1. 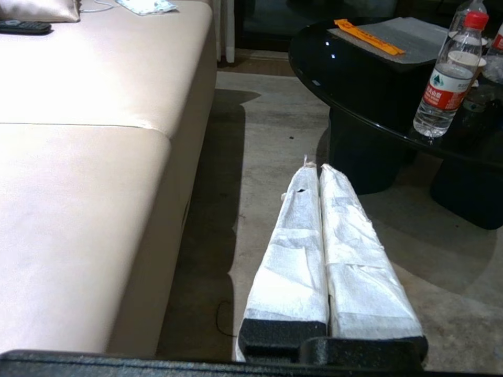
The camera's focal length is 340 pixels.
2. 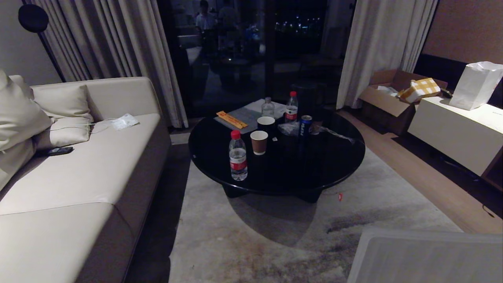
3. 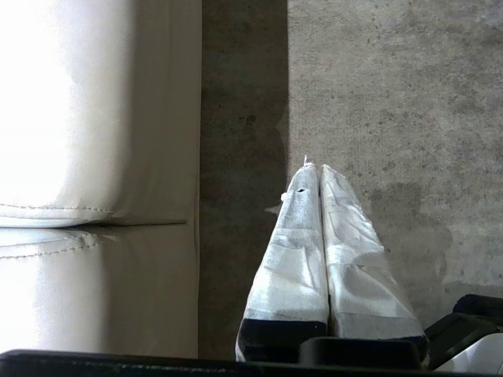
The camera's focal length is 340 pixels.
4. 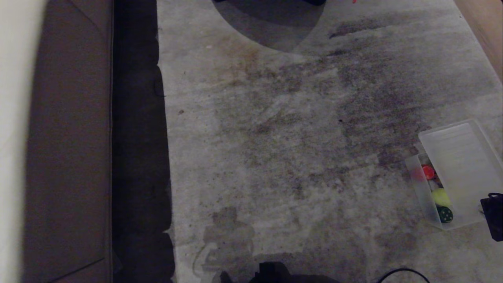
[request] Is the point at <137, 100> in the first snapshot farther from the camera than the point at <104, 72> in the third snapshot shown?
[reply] Yes
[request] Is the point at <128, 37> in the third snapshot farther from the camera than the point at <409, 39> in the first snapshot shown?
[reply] No
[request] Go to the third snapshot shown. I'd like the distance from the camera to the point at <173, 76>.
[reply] 0.33 meters
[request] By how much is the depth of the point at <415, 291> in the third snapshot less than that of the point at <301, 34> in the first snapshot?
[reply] 0.41 meters
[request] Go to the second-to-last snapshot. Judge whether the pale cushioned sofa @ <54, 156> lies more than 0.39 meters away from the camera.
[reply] No
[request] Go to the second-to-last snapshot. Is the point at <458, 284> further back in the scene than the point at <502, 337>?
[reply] Yes
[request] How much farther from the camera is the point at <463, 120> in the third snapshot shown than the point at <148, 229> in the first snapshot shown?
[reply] 0.12 meters
